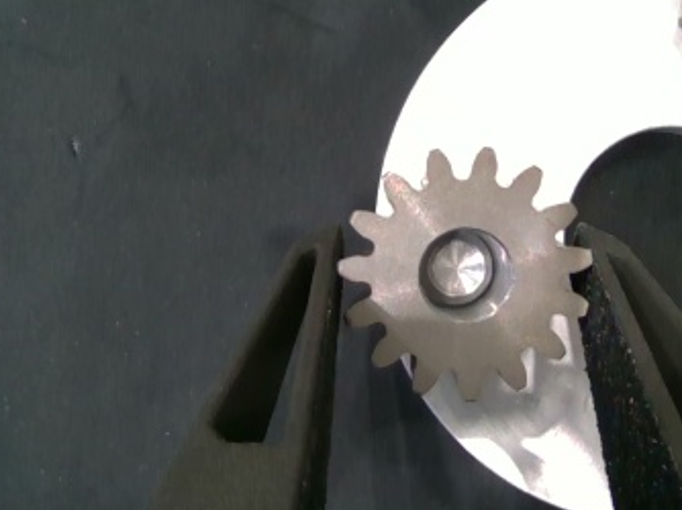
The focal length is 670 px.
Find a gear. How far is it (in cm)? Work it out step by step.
Position in the image: (466, 270)
Endpoints: (342, 274), (568, 274)
Span in the image = 568 - 342 = 226 px
Actual span ~ 3.7 cm
Depth = focal length * actual span / span in the image = 670 * 3.7 / 226 = 11.0 cm
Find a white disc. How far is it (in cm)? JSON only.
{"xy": [556, 74], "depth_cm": 15.1}
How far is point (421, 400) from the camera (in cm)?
16.3
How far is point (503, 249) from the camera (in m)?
0.109
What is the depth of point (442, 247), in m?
0.122
